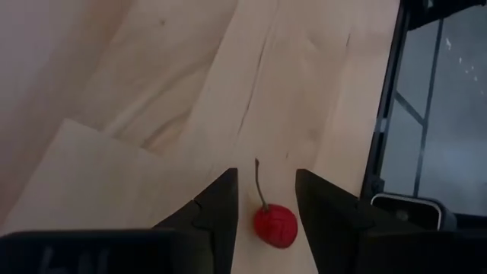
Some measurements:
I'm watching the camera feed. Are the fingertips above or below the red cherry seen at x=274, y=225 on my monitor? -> In the image, the fingertips are above the red cherry seen at x=274, y=225.
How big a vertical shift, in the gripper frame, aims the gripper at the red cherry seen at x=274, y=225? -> Move 38 mm down.
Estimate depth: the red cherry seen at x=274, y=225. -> Roughly 140 mm from the viewpoint.
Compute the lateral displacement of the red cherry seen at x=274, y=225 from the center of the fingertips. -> Around 6 mm right.
